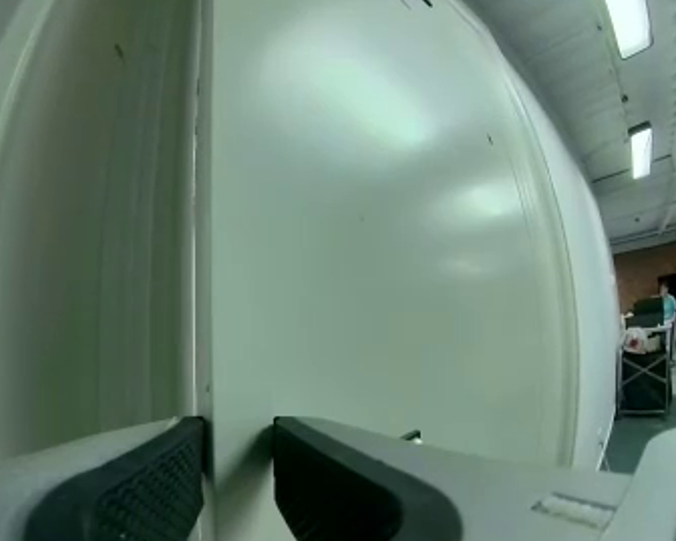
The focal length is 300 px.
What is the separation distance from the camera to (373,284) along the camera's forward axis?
0.537ft

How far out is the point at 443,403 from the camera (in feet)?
0.65

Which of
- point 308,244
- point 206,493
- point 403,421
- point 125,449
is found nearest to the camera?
point 125,449

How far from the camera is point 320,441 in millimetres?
88

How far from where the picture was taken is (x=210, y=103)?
118mm

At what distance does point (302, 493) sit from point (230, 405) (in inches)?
1.61

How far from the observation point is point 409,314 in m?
0.18

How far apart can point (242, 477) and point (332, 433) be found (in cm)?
4.6

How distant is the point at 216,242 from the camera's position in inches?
4.31

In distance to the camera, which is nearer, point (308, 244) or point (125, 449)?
point (125, 449)

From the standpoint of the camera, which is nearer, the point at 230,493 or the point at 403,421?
the point at 230,493

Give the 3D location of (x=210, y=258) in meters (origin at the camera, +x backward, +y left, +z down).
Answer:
(-0.107, 0.047, -0.005)

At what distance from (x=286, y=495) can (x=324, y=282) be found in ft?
0.30

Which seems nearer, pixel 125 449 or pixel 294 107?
pixel 125 449

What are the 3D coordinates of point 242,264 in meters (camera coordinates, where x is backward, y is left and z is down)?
(-0.115, 0.037, -0.002)

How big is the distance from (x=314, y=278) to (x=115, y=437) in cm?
10.2

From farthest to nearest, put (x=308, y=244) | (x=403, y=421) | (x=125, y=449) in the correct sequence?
(x=403, y=421) > (x=308, y=244) > (x=125, y=449)

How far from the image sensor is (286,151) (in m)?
0.14

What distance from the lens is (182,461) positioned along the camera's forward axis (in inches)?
3.16

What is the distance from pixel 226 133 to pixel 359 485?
13.6 cm

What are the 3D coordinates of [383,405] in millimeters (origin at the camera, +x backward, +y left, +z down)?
(-162, -27, 71)

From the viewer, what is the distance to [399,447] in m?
0.08

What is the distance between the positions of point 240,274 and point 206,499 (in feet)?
0.30
